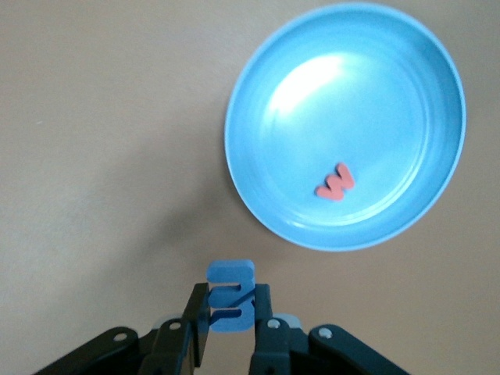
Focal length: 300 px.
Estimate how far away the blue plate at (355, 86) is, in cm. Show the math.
Actual span ~ 19.2 cm
Opposite edges: (226, 126), (465, 126)
Apparent span = 465 - 226 = 239 px
Distance from the camera = focal length * actual span / apparent span = 300 * 19.2 / 239 = 24.1 cm
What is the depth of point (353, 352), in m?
0.097
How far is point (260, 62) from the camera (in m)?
0.229
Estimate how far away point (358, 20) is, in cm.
22.7
